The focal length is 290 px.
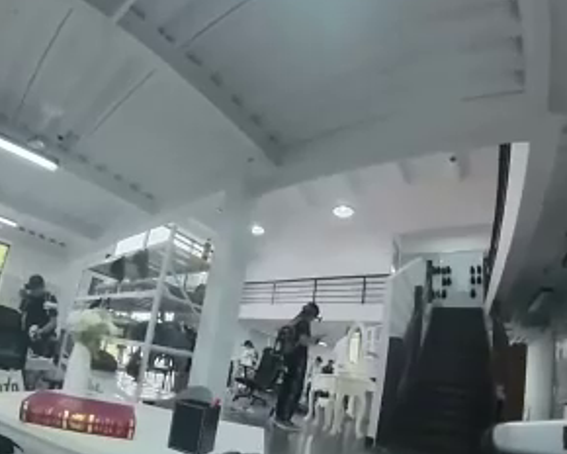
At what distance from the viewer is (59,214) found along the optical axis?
4.02m

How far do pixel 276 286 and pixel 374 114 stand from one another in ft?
23.19

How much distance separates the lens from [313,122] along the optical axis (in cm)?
249.5

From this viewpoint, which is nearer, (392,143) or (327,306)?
(392,143)

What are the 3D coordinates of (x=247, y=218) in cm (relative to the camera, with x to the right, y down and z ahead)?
(-33.2, -8.8, 279.3)

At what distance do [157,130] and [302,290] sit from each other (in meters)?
6.67

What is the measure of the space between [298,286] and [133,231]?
18.393ft

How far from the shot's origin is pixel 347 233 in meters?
9.01

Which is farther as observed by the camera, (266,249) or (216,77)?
(266,249)

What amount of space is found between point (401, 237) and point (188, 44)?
28.316 ft

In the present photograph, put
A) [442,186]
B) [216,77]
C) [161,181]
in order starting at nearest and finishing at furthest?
[216,77]
[161,181]
[442,186]

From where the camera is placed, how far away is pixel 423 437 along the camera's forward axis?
3074mm

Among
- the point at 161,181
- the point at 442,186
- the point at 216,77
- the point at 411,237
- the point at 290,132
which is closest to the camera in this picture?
the point at 216,77

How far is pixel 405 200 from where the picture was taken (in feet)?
25.55

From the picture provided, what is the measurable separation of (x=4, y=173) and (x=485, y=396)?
7.47 m

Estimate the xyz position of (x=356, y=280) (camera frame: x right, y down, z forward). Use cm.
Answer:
(207.7, 144.3, 824.7)

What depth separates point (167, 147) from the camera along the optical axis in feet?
9.40

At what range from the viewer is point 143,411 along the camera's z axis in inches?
32.28

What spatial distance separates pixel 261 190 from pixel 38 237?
13.671 feet

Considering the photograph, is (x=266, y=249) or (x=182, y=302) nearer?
(x=182, y=302)

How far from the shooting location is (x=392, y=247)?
28.567ft

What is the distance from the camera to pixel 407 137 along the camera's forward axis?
2.25 metres

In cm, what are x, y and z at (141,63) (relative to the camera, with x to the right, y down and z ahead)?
(-97.1, -125.4, 201.0)
